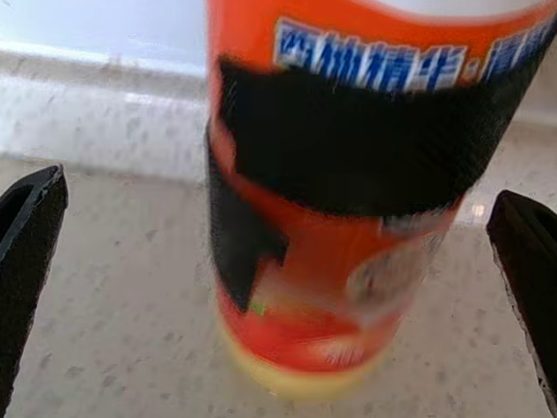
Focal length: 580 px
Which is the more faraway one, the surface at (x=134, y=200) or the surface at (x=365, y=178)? The surface at (x=134, y=200).
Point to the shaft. Shaft not found.
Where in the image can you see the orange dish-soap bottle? (x=365, y=157)
